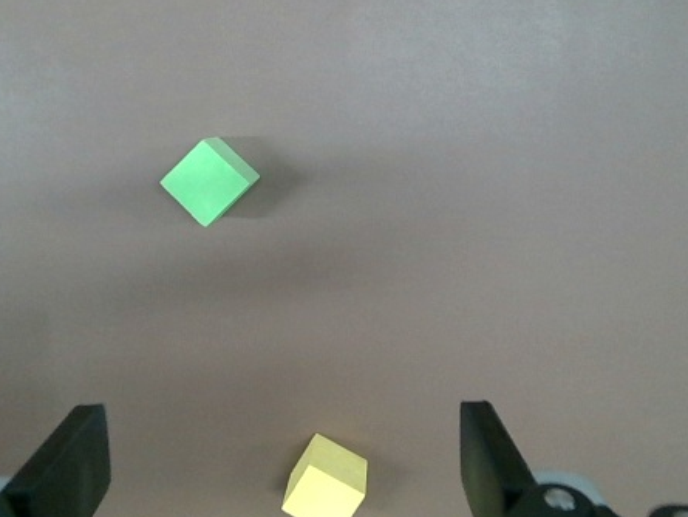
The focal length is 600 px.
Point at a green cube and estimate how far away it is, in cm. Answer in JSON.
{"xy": [211, 181], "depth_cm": 54.2}
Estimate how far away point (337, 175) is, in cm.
59.7
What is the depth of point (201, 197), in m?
0.545
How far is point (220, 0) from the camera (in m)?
0.581
